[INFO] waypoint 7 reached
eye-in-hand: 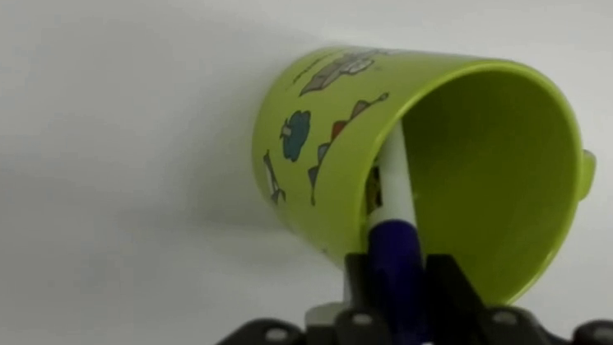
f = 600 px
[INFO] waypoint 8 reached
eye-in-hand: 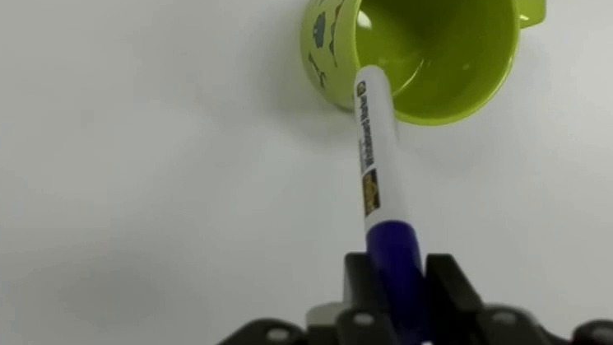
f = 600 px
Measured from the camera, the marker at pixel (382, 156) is 20.0 cm away.
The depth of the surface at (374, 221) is 18.0 cm.
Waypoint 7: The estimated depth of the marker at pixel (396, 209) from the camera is 18.1 cm.
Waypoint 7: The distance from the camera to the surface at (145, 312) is 24.4 cm.
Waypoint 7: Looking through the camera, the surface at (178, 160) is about 23.5 cm away.
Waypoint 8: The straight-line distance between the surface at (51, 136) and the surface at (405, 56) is 20.7 cm.
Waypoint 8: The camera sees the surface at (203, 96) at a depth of 34.6 cm.
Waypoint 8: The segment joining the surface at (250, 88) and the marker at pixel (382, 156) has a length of 16.8 cm.
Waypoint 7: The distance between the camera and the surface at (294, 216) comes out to 20.7 cm.
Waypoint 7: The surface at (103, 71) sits 21.7 cm from the camera.
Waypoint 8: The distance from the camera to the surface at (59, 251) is 34.0 cm.
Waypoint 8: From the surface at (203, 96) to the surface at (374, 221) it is 19.3 cm.
